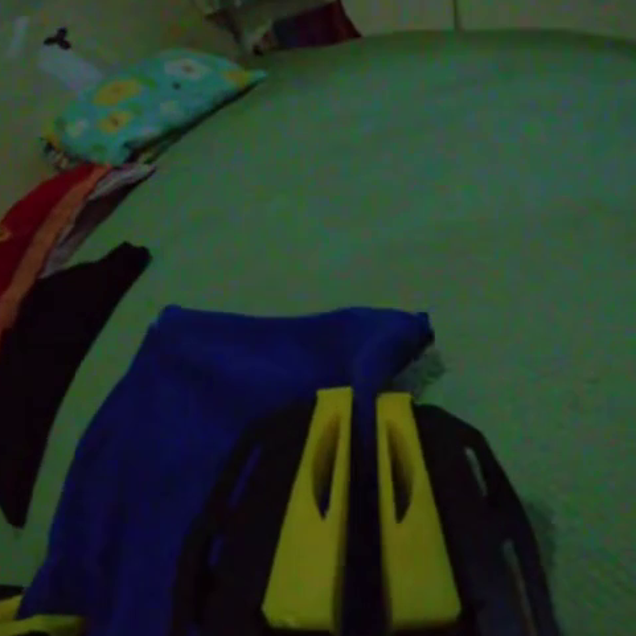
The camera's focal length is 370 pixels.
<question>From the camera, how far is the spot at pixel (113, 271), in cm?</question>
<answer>61.4 centimetres.</answer>
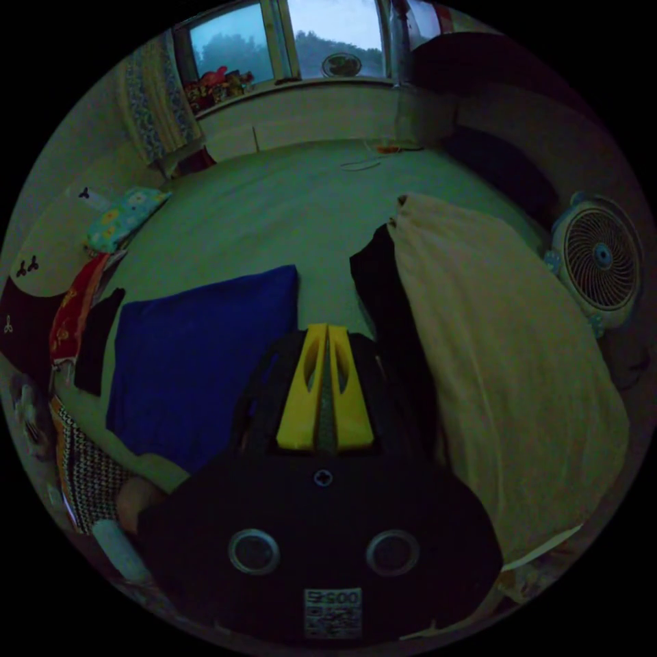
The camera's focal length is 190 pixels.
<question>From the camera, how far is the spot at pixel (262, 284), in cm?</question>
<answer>42.1 centimetres.</answer>
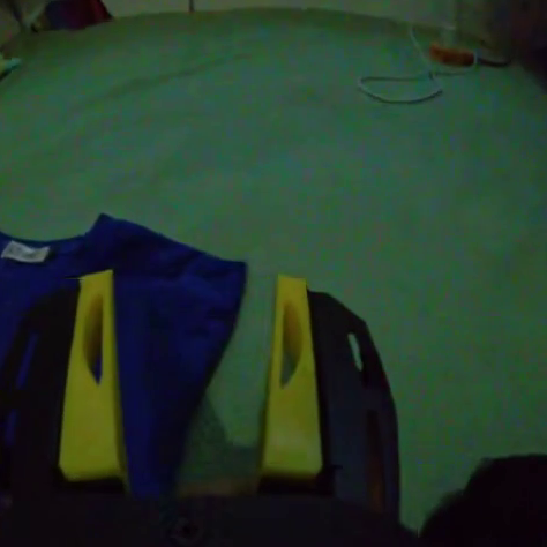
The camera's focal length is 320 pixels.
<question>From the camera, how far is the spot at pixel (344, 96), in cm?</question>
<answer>66.0 centimetres.</answer>
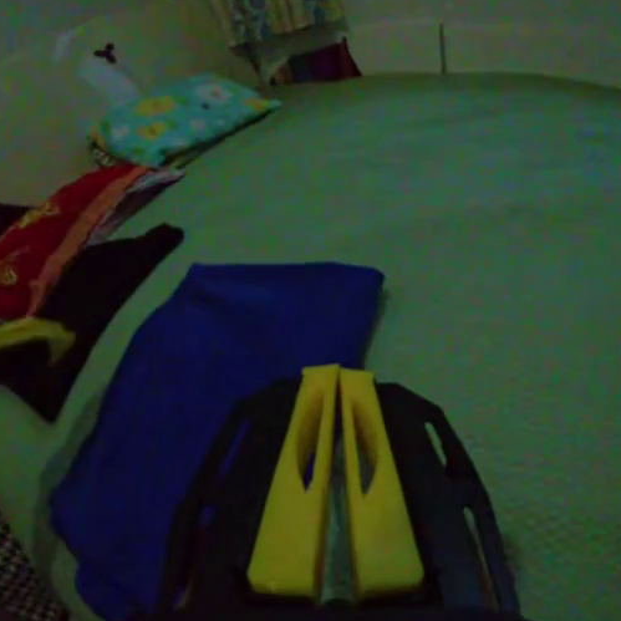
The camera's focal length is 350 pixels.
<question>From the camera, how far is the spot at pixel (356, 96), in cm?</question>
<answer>143.4 centimetres.</answer>
